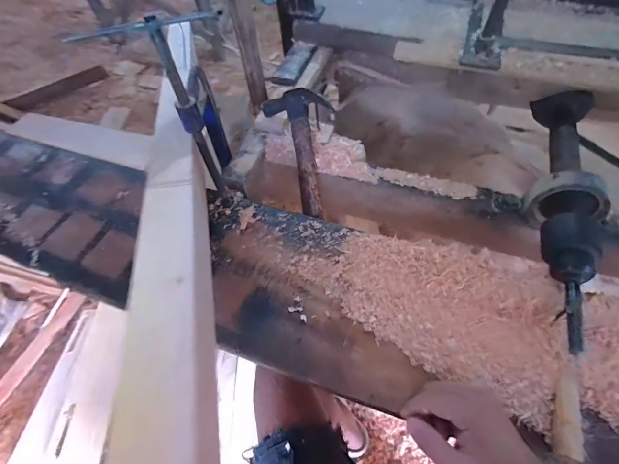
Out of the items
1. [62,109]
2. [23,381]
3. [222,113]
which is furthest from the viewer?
[62,109]

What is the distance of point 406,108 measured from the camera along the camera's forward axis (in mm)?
943

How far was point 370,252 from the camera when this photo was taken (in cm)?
50.0

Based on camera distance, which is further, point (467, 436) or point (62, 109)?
point (62, 109)

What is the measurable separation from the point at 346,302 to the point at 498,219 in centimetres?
28.2

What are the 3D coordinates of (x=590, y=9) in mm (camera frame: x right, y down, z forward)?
(528, -417, 640)

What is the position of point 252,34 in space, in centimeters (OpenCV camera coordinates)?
(-9.1, -31.9, 55.0)

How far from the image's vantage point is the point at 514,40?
0.589 m

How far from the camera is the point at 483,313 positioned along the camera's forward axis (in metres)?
0.435

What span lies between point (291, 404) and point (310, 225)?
281mm

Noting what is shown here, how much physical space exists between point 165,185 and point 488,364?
0.428 m

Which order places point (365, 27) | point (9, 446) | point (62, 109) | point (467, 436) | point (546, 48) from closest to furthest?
point (467, 436) < point (546, 48) < point (365, 27) < point (9, 446) < point (62, 109)

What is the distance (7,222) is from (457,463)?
2.311ft

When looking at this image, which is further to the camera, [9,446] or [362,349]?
[9,446]

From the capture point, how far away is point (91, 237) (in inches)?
21.52

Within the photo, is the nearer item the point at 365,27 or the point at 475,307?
the point at 475,307

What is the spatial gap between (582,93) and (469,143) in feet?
1.491

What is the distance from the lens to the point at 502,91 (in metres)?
0.598

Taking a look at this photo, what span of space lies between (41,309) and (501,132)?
1.654 meters

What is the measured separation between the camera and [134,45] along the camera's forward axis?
201.0 cm

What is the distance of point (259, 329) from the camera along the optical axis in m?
0.444

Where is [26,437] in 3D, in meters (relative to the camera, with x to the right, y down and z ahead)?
(-0.801, 0.581, 0.964)

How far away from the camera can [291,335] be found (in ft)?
1.443
